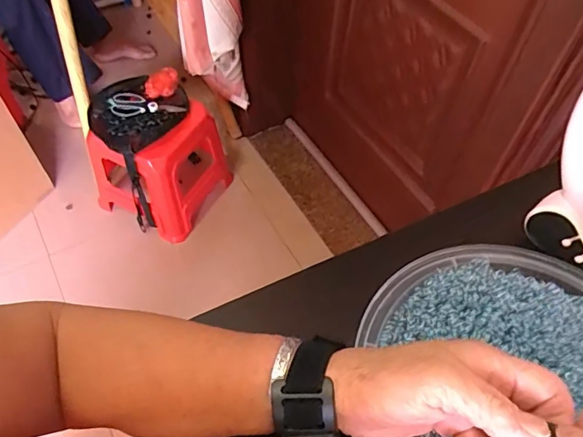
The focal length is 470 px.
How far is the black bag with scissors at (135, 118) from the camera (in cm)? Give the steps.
Opposite edges: (88, 109), (189, 109)
True span parallel to the image plane ≈ 25.8 cm
Span in pixels = 189 - 88 = 101 px
Distance from the camera = focal length × true span / span in pixels = 470 × 25.8 / 101 = 120.1 cm
